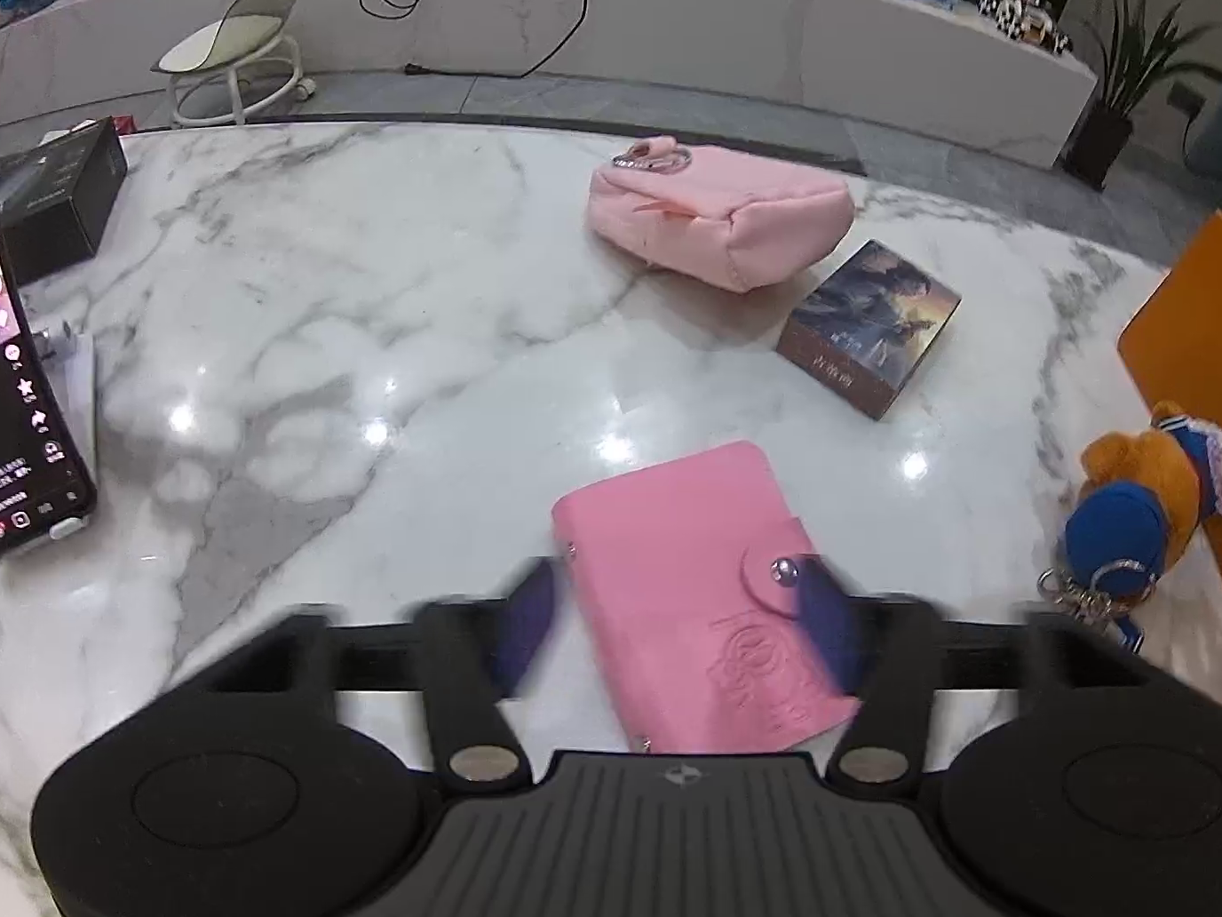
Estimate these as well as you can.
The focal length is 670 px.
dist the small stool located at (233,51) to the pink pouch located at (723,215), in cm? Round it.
Straight line: 118 cm.
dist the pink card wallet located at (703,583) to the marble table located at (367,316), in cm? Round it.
Straight line: 19 cm.
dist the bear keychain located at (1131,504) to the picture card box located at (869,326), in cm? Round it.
Straight line: 14 cm.
